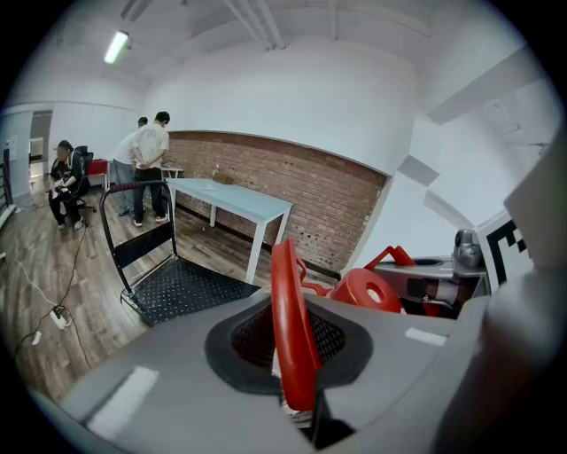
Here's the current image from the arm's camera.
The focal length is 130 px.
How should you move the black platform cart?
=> Push it slowly by its upright handle
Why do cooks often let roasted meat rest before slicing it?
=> So it keeps more of its juices
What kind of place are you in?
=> You are in a large indoor room with white upper walls and a wood-look floor.
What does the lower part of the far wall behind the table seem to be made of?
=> Brick
What's the distance to the surface at (x=193, y=160) from the camera position? A rough figure will do. Use a full sentence.
=> Judging by eye, the surface at (x=193, y=160) is 1.8 m from the camera.
How much distance separates the camera from the surface at (x=214, y=167)? A rough figure will do. Use a full sentence.
=> Relative to the camera, the surface at (x=214, y=167) sits at a depth of 1.8 m.
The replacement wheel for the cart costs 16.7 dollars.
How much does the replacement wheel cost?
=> 16.7 dollars
